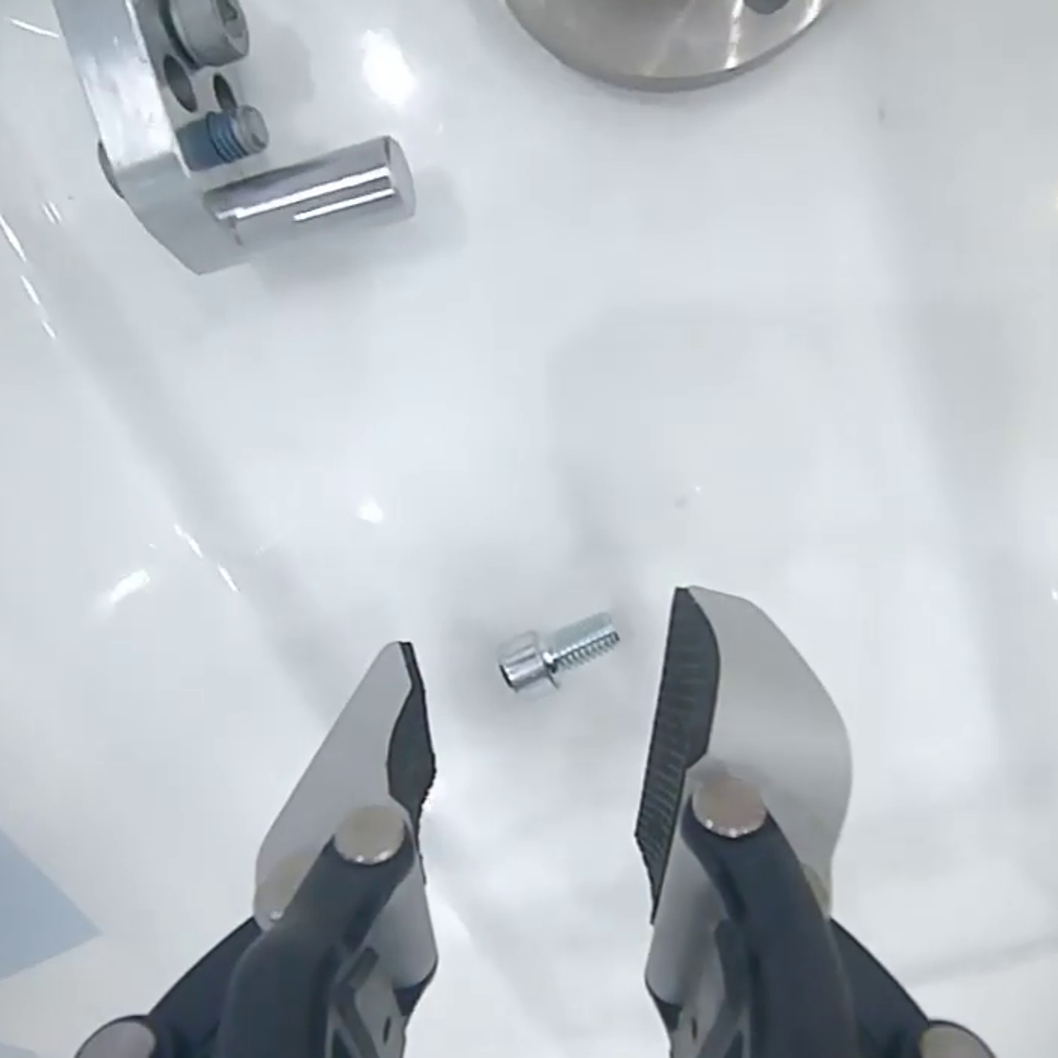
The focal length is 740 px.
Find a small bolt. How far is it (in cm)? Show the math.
Location: (561, 656)
Edge pixels: (500, 673), (618, 636)
Size in the image = sqrt((618 - 500)**2 + (673 - 636)**2) = 124 px
Physical size ~ 2.6 cm
Distance = focal length * physical size / size in the image = 740 * 2.6 / 124 = 15.5 cm
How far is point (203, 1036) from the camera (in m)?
0.072
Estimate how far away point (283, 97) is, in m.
0.109
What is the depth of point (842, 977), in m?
0.071
